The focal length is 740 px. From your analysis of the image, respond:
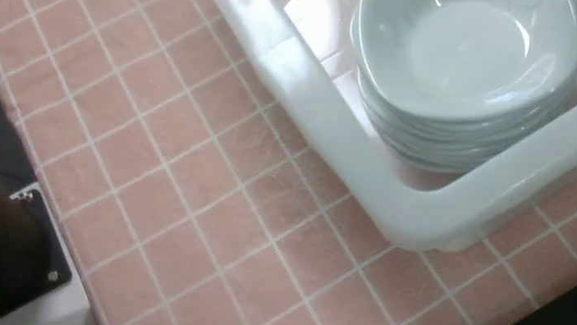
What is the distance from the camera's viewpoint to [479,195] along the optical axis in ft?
1.072

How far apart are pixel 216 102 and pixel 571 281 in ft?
0.930

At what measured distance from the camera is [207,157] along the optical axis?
54.7cm

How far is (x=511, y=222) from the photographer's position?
1.526 ft

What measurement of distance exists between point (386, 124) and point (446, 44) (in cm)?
6.1

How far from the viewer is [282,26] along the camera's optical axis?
37.9cm

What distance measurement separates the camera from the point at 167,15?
2.012 ft

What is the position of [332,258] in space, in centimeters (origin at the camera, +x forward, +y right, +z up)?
(48.9, 2.9, -6.3)

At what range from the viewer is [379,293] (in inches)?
18.52

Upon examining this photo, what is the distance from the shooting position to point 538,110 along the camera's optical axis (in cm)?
38.9

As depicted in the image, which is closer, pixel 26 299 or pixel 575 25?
pixel 575 25

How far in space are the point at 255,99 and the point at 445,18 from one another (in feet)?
0.552

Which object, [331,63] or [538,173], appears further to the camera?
[331,63]

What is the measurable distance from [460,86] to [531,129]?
4.7 cm

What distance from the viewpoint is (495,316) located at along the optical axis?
0.443 m

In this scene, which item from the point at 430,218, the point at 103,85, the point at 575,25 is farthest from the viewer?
the point at 103,85

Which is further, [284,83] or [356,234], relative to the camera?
[356,234]

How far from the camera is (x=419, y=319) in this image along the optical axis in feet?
1.495

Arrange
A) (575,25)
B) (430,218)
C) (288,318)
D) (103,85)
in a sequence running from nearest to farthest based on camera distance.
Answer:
(430,218), (575,25), (288,318), (103,85)

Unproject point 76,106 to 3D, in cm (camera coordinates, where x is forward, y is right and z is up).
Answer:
(59.6, -15.9, 4.3)

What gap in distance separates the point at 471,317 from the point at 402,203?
0.156m

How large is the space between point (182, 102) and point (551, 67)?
287mm

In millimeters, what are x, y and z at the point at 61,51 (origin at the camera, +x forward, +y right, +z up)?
(624, -179, 89)
